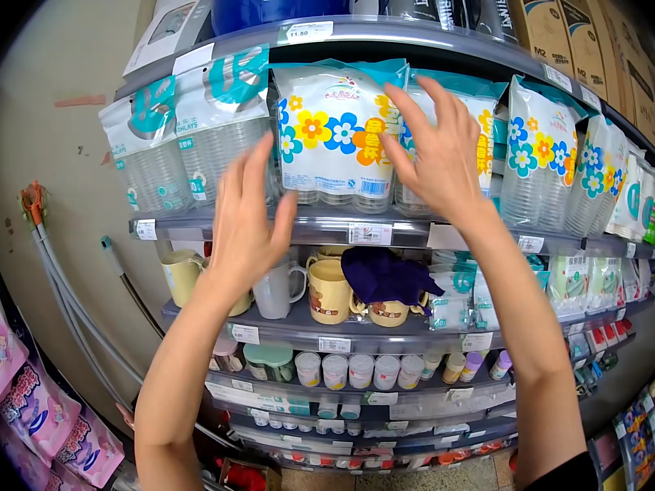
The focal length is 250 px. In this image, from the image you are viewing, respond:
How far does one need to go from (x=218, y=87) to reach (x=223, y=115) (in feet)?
0.14

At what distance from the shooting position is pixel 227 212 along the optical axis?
8.51 inches

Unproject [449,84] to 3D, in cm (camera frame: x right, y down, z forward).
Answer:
(15.8, -21.5, 25.3)

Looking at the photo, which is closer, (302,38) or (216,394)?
(302,38)

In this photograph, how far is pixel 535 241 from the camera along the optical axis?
1.007 ft

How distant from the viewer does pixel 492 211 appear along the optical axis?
0.688ft

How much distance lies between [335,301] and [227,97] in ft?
1.22

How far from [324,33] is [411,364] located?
0.63 m

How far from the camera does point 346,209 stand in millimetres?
366

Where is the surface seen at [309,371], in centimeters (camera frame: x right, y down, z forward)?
(-4.3, 28.4, 51.8)

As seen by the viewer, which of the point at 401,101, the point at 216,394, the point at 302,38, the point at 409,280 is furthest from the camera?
the point at 216,394

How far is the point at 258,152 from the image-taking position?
0.21 m

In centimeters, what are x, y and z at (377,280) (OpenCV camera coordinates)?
(8.2, 5.8, 40.3)

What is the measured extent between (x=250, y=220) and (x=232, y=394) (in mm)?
657

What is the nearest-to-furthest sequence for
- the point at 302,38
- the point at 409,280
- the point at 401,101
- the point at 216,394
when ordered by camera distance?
the point at 401,101 → the point at 302,38 → the point at 409,280 → the point at 216,394

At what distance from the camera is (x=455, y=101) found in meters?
0.20

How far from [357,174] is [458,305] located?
12.50 inches

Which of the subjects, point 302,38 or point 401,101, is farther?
point 302,38

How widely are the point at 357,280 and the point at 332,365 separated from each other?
236 millimetres

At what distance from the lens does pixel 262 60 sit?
0.25 m

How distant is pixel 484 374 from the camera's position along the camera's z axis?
51.6 centimetres

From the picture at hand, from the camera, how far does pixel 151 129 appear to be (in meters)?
0.28
